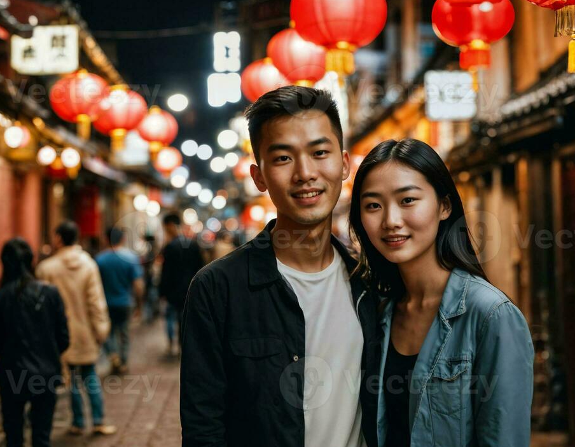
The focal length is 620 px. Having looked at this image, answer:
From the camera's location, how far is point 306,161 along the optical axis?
2.85 metres

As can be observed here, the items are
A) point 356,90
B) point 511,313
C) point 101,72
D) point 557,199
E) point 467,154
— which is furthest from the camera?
point 356,90

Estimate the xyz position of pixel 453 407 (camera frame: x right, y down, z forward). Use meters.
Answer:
(0.72, 0.80, 2.67)

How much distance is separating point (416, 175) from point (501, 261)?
1062 centimetres

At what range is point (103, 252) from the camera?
40.8 ft

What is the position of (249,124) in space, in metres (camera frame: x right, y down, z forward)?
(-0.19, -0.48, 3.07)

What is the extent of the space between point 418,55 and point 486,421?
1998 centimetres

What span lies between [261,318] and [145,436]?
666 cm

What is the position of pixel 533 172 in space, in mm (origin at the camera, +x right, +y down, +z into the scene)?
(3980, -815, 10121)

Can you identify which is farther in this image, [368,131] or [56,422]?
[368,131]

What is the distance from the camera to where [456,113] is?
12040 mm

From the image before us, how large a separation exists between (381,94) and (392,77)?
1.52 meters

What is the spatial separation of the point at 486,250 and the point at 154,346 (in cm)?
863

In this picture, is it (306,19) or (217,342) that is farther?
(306,19)

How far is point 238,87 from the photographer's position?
18488 millimetres

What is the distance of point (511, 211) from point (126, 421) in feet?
26.5

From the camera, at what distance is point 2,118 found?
1161 cm

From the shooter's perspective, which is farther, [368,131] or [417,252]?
[368,131]

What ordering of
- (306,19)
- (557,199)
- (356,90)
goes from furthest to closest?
(356,90)
(557,199)
(306,19)

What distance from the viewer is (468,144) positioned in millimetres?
11970

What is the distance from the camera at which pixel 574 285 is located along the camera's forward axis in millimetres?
8565

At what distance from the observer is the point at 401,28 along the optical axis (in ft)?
72.9

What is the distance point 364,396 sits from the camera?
2884mm
